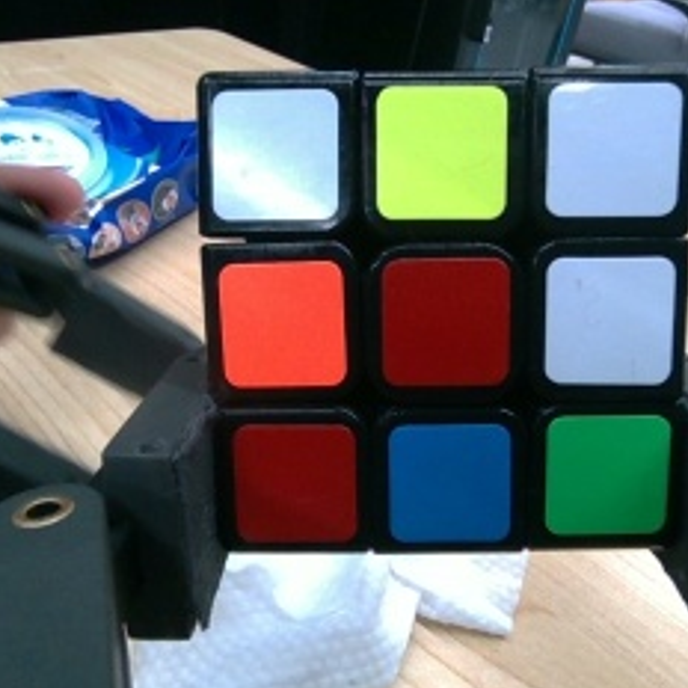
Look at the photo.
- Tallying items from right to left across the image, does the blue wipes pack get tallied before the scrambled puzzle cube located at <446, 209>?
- No
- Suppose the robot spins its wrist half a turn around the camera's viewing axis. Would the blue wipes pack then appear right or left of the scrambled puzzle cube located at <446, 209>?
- Right
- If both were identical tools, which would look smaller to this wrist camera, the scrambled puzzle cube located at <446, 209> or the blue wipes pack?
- The blue wipes pack
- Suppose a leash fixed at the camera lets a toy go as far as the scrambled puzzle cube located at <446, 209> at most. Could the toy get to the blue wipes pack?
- No
